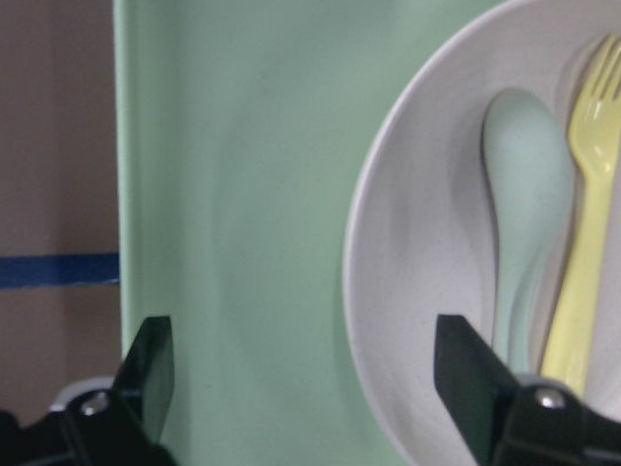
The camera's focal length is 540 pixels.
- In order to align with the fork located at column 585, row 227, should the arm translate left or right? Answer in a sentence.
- In this image, the fork located at column 585, row 227 sits on the gripper's right.
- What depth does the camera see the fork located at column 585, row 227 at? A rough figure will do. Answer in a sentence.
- The camera depth at the fork located at column 585, row 227 is 22 centimetres.
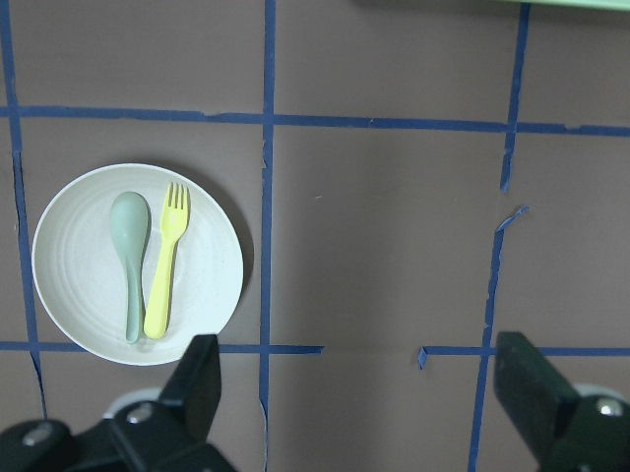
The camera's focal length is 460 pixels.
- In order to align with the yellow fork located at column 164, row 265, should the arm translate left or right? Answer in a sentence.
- In this image, the yellow fork located at column 164, row 265 sits on the gripper's left.
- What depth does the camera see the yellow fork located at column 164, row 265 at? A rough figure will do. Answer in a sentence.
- The camera depth at the yellow fork located at column 164, row 265 is 45 centimetres.
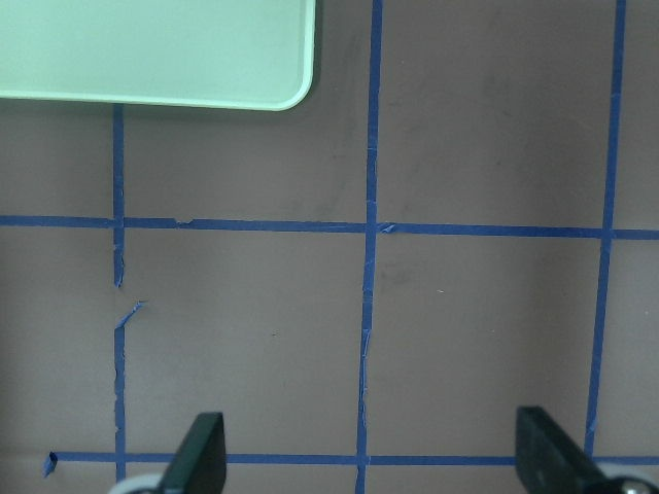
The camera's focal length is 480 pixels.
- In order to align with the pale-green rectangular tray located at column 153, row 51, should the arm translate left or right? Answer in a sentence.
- In this image, the pale-green rectangular tray located at column 153, row 51 sits on the gripper's left.
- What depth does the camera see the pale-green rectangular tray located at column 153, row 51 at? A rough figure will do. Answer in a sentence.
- The camera depth at the pale-green rectangular tray located at column 153, row 51 is 44 centimetres.
